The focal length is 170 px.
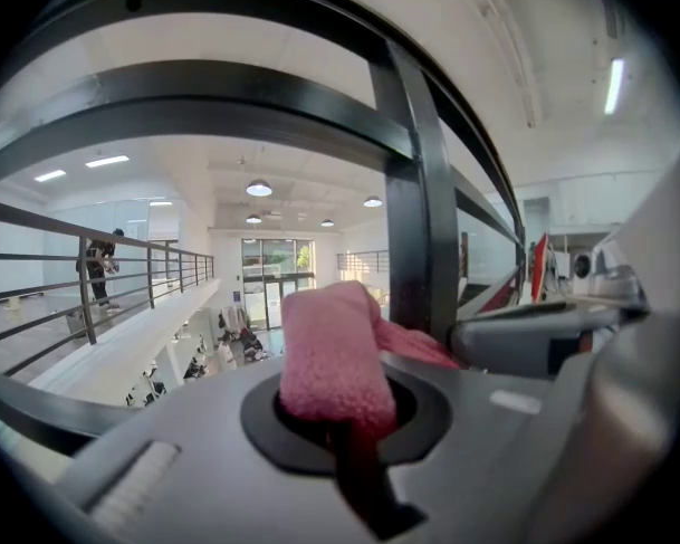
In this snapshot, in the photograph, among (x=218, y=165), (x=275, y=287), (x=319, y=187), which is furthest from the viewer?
(x=275, y=287)

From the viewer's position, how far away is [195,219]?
3.70 metres

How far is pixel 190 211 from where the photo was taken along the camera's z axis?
127.11 inches

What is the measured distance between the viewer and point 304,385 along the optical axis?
0.07 metres

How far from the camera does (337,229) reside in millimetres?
7651

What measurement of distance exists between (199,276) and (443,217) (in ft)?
18.78

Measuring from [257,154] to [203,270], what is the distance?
3887mm

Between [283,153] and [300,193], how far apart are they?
2.17m

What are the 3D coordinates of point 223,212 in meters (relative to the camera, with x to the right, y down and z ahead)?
(-4.468, -2.253, 5.454)

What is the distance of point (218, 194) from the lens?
4.57 metres

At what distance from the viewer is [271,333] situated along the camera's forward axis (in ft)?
22.44

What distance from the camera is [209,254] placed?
5.41 meters

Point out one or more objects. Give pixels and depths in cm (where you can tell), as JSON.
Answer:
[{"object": "post", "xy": [418, 231], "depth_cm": 11.3}, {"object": "cloth", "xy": [328, 353]}]

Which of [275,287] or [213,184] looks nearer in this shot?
[213,184]

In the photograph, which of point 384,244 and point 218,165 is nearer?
point 218,165

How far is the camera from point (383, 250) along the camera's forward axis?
19.144 ft

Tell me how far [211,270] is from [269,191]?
173.43 inches

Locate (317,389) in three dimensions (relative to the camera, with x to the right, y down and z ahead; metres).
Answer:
(-0.010, 0.052, 0.066)
